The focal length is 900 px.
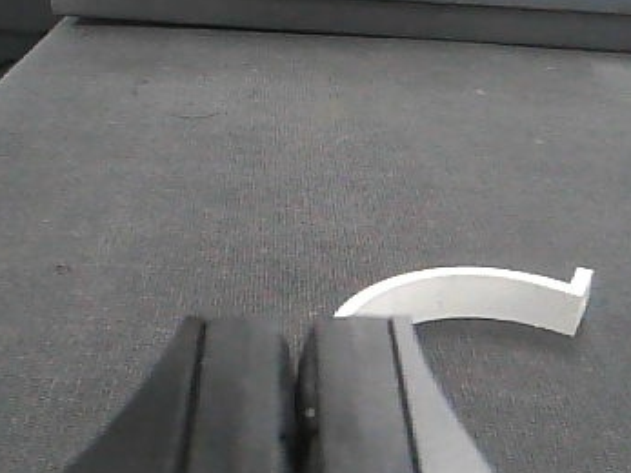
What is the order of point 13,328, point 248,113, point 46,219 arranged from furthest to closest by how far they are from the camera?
point 248,113
point 46,219
point 13,328

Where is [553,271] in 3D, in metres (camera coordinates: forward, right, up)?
(0.482, 0.124, -0.018)

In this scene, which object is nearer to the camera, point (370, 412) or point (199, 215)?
point (370, 412)

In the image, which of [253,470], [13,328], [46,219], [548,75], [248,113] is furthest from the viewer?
[548,75]

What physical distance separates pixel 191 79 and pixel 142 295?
344mm

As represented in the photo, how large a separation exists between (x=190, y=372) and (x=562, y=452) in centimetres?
28.8

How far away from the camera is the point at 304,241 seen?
490 mm

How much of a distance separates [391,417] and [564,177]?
53.5 cm

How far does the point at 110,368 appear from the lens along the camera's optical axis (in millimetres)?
382

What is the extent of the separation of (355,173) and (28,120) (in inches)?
9.39

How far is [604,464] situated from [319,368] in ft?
0.932

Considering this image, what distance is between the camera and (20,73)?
2.403ft

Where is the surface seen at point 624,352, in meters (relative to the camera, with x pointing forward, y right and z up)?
(0.421, 0.138, -0.050)

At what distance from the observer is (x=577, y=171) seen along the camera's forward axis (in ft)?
2.008

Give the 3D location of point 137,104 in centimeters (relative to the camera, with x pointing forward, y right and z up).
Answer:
(67.1, -13.5, 10.0)

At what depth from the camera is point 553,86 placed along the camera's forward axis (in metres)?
0.789

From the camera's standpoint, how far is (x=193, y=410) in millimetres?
91

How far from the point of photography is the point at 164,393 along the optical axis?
9.4 centimetres

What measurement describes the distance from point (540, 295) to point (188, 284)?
16.6 centimetres

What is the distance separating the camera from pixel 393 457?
8.6 cm

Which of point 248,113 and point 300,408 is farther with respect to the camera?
point 248,113

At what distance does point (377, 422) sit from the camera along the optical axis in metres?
0.090

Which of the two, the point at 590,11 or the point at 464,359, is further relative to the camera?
the point at 590,11
